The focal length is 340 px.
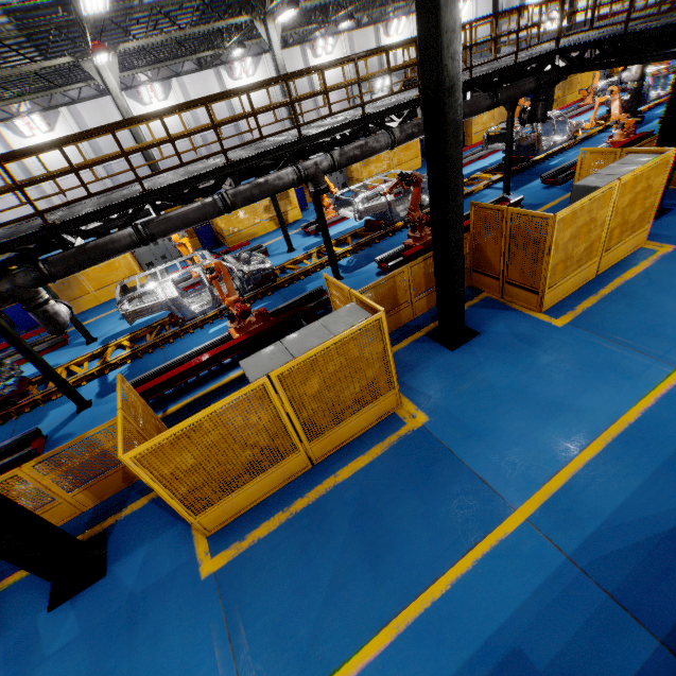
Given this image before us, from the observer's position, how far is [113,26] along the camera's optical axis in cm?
1468

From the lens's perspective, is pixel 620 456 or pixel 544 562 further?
pixel 620 456

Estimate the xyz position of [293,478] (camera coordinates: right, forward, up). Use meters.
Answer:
(-0.77, 5.87, -2.42)

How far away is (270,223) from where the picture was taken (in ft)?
55.2

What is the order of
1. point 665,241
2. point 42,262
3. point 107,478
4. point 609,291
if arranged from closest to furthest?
point 107,478, point 42,262, point 609,291, point 665,241

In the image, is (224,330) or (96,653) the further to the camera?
(224,330)

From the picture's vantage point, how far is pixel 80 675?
4.40 metres

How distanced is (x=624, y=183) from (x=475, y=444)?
21.0 ft

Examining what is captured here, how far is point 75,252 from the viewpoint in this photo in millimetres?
7047

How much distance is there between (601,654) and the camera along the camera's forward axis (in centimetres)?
349

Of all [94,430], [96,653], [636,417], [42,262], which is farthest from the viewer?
[42,262]

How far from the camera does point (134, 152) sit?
23.6 ft

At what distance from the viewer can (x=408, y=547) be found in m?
4.66

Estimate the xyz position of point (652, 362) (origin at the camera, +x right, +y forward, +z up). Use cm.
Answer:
(557, 602, -44)

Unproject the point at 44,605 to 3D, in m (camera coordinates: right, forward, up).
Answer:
(-4.50, 5.21, -4.10)

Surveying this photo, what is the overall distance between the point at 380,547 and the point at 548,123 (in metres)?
19.6

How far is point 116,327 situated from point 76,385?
10.2ft

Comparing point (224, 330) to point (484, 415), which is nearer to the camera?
point (484, 415)

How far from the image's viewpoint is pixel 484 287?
878cm

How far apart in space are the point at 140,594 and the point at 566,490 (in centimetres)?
631

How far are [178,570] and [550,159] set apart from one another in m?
19.7

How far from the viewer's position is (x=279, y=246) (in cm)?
1494

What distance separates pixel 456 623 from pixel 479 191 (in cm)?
1496
